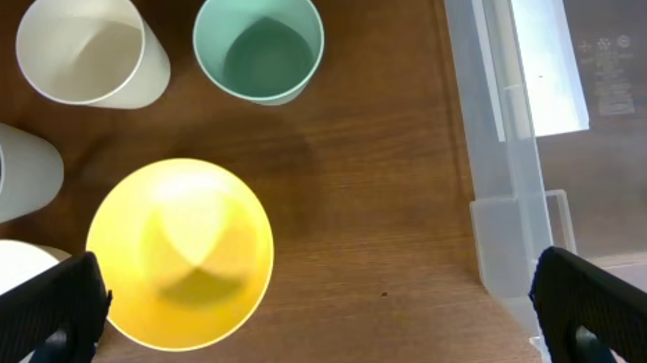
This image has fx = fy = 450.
<question>Taking error as where the robot ended minus where it should be, in image x increasing rightward: if it should be at the green cup at (256, 38) but ended at the cream cup at (89, 43), is the error positive or negative?</question>
<answer>negative</answer>
<question>Suppose a hand passes sideways just in front of the lens, blocking the green cup at (256, 38) later than the cream cup at (89, 43). From which side, right or left, did it enter?</question>
<answer>left</answer>
